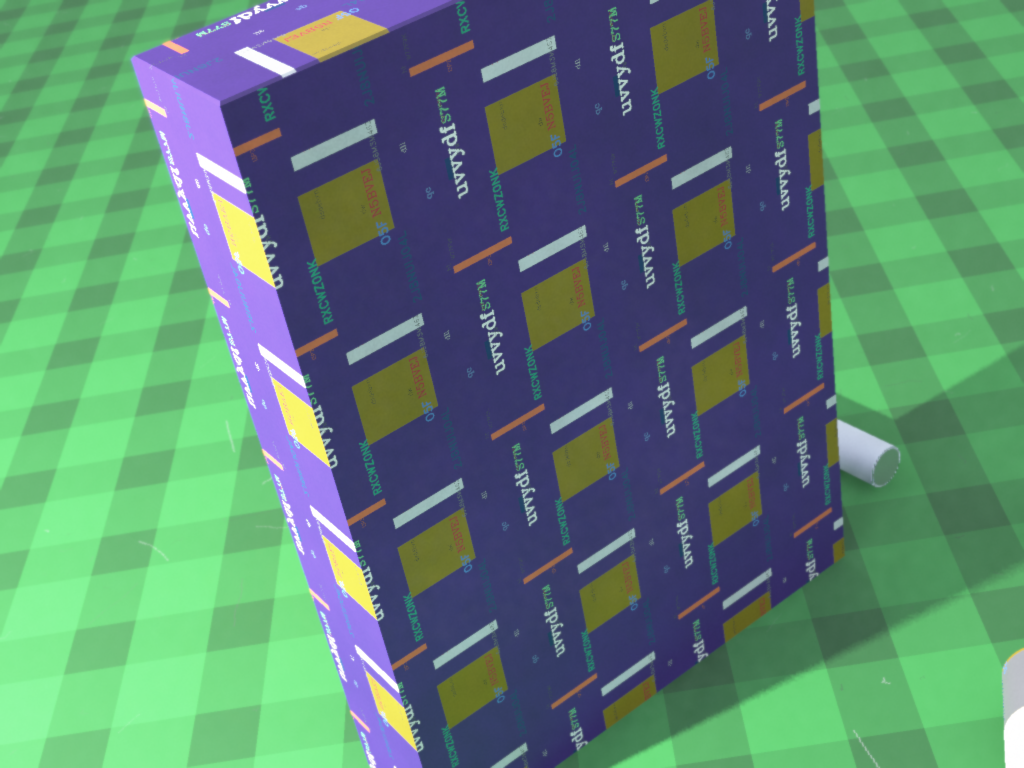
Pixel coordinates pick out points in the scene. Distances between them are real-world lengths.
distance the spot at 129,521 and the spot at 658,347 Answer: 12.4 inches
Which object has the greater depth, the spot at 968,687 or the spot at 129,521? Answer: The spot at 129,521
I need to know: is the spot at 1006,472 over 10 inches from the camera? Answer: Yep
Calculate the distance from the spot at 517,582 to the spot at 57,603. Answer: 10.4 inches
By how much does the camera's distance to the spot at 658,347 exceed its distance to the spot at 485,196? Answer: 2.6 inches
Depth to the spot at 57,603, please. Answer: 25.4 inches
